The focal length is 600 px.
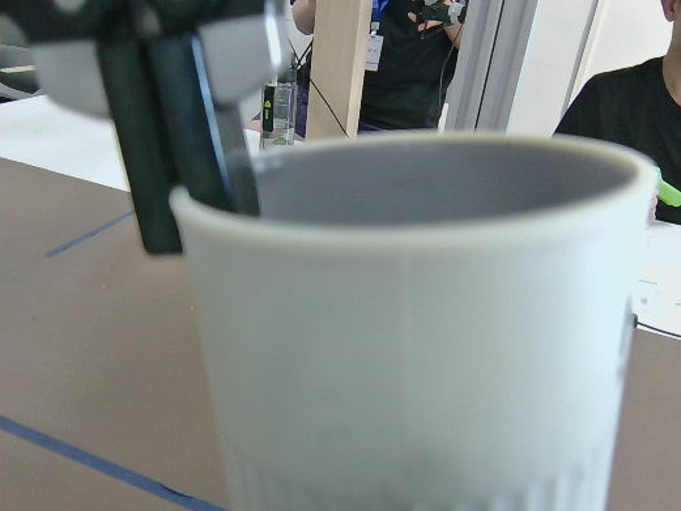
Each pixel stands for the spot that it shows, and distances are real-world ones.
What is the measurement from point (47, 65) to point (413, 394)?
124 mm

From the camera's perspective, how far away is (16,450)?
411 mm

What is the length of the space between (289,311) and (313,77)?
1234 millimetres

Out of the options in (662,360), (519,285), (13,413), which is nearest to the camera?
(519,285)

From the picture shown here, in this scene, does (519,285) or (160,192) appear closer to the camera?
(519,285)

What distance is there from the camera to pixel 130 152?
16.2 centimetres

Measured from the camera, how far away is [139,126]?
159mm

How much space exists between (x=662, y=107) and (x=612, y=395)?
4.596 feet

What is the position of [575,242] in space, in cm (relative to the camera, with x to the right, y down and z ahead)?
(5.0, -0.3, 12.7)

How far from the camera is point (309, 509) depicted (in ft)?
0.485

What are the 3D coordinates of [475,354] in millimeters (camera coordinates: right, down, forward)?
(28, 21, 127)

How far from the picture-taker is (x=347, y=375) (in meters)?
0.130

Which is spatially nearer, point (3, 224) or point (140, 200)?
point (140, 200)

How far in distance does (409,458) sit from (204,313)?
59 millimetres

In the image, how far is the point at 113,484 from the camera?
39.4cm

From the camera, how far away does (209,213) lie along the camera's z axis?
14.4cm

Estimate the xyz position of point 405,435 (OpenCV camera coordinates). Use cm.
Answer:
(1.5, 4.0, 13.3)

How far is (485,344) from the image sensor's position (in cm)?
12.7

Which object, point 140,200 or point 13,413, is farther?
point 13,413

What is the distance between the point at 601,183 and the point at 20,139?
4.296 feet

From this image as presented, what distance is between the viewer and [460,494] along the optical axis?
13.8cm

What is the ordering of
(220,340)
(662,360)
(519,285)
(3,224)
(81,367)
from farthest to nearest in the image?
(3,224) → (662,360) → (81,367) → (220,340) → (519,285)

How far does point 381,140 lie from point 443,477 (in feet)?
0.395
